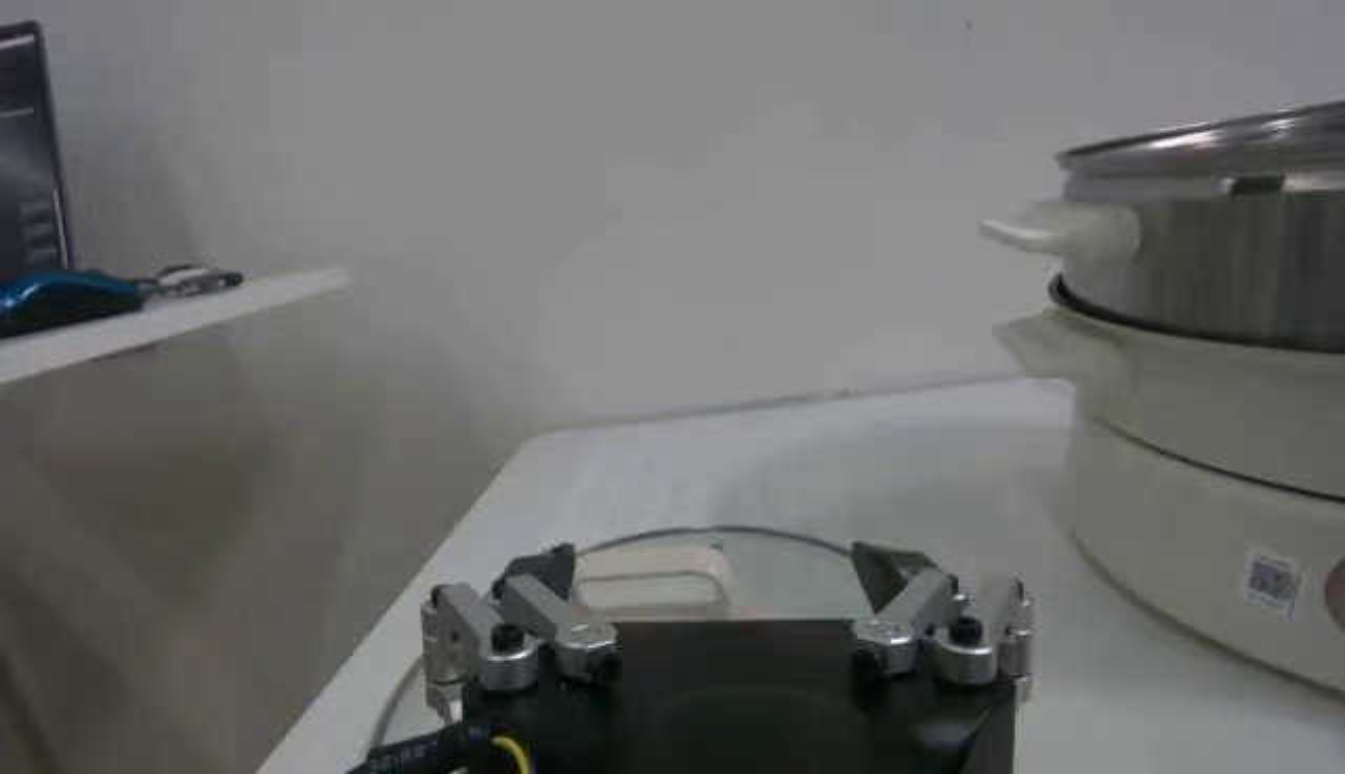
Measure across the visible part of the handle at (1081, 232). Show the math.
Physical span ~ 7.1 cm
Edges: (982, 225), (1139, 237)
Span in the image = sqrt((1139 - 982)**2 + (237 - 225)**2) = 157 px
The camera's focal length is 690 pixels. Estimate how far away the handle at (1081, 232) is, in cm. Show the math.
Distance = focal length * physical span / span in the image = 690 * 7.1 / 157 = 31.2 cm
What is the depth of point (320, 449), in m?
0.78
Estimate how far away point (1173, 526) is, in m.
0.30
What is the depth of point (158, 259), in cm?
73.2
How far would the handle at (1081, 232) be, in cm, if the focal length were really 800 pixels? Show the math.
Distance = focal length * physical span / span in the image = 800 * 7.1 / 157 = 36.2 cm
